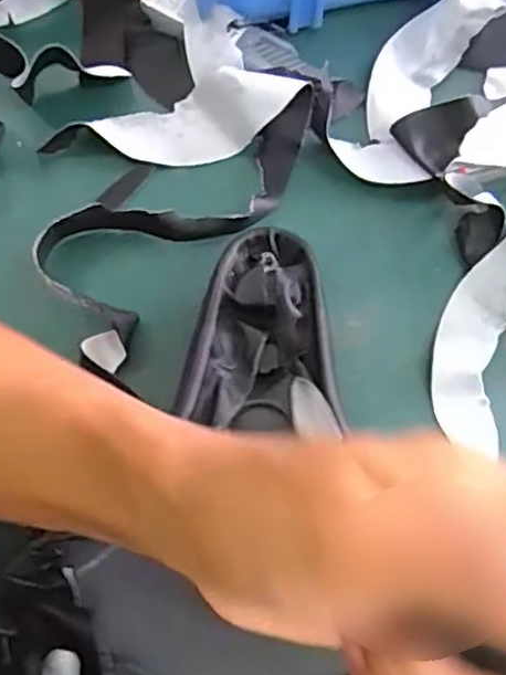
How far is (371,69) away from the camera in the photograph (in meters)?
0.384

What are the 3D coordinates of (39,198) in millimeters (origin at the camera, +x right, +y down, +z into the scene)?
(-112, -74, 361)

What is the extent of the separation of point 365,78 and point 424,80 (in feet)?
0.109

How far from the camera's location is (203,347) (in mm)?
279

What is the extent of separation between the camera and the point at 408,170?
1.164ft

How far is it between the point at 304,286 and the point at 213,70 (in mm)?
143

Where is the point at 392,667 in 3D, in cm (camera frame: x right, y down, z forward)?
(3.3, 7.8, 16.1)

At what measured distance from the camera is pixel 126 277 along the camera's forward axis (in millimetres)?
345

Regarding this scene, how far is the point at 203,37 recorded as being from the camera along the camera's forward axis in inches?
14.76

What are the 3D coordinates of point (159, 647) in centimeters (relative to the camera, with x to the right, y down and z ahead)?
(-3.4, 11.5, 25.3)

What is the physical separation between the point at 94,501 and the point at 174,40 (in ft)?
0.943

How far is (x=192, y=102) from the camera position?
0.370 m

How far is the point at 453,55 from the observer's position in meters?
0.384

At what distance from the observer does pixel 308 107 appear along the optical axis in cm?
36.8

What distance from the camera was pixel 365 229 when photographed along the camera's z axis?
0.358 m
